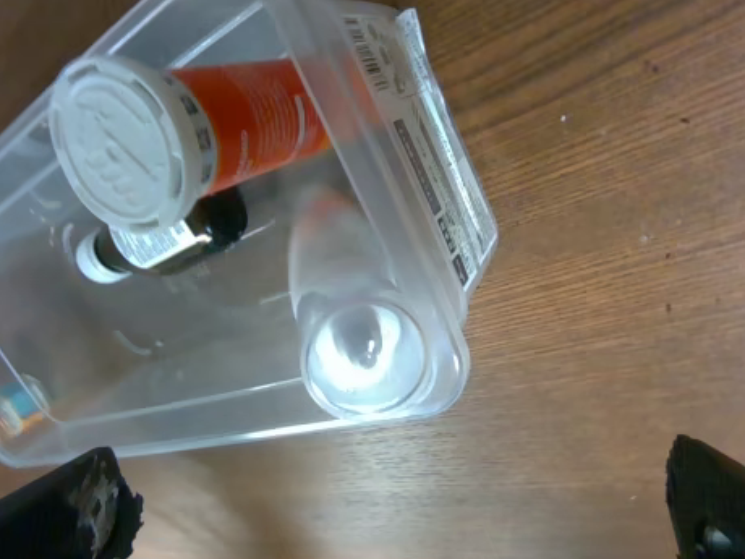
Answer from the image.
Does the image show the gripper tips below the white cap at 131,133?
yes
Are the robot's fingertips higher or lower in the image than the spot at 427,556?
higher
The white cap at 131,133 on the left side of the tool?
yes
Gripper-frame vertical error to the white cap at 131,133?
up 5.6 centimeters
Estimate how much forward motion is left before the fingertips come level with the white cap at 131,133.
3.0 centimeters
